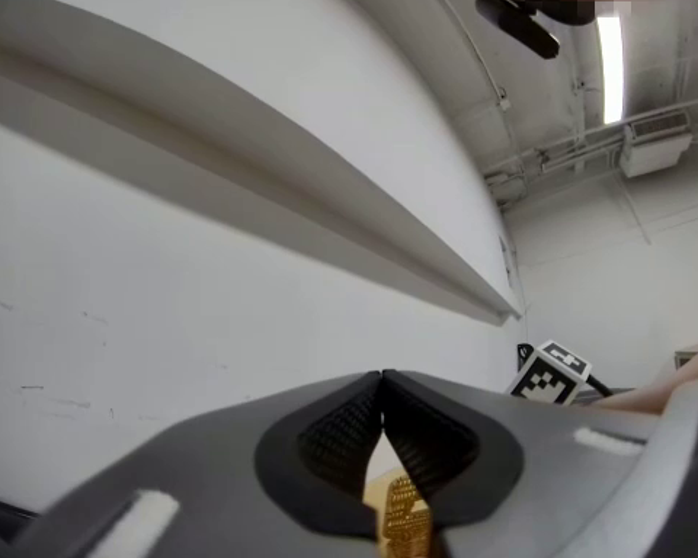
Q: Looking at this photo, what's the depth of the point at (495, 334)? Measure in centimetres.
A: 164.5 cm
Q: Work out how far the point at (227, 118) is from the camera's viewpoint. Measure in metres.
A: 0.320 m
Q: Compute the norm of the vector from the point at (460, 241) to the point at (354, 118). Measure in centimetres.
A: 63.0 cm
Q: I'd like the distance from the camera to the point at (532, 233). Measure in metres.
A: 2.383 m
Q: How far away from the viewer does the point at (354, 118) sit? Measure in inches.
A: 18.2 in
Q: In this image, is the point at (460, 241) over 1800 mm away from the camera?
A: no
